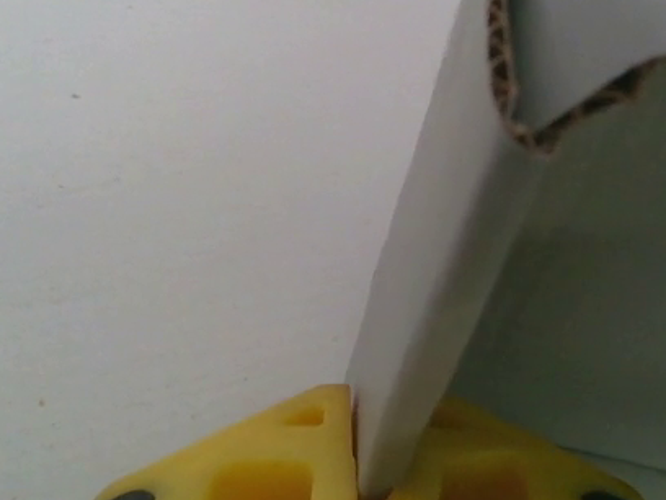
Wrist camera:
[request] How close are the fingertips to the box seen at (608, 270), distance-wise?
[reply] Approximately 5.7 cm
